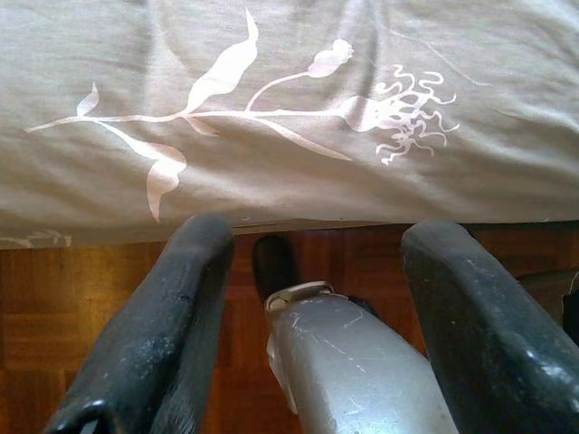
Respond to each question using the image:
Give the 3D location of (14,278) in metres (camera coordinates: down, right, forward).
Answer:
(0.109, -0.515, 0.661)

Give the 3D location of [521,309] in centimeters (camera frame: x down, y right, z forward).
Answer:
(1.6, 3.9, 6.2)

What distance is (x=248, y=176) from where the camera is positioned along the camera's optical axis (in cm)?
22.9

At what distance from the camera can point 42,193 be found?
0.749 feet

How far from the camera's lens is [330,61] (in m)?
0.218

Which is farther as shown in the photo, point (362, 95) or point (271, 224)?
point (271, 224)

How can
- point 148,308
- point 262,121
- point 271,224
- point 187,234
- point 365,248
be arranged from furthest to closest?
point 365,248, point 271,224, point 262,121, point 187,234, point 148,308

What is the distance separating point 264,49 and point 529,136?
17.3 centimetres

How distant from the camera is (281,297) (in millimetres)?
428

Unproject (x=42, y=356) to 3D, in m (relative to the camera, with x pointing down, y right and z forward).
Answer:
(0.260, -0.475, 0.677)

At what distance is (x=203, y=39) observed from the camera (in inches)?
8.40

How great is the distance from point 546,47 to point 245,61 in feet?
0.602

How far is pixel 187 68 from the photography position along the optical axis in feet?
0.703

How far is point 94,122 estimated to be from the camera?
0.701ft

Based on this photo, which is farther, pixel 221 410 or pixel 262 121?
pixel 221 410

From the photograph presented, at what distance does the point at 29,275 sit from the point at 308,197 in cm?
66.2

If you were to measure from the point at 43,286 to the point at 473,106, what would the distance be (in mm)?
748

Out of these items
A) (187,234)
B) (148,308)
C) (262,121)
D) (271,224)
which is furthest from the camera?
(271,224)

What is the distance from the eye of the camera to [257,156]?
0.732 ft

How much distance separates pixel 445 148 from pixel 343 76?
0.079m

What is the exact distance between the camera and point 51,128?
21.2 cm

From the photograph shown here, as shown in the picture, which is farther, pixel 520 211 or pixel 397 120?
pixel 520 211

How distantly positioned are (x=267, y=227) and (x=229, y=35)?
125mm
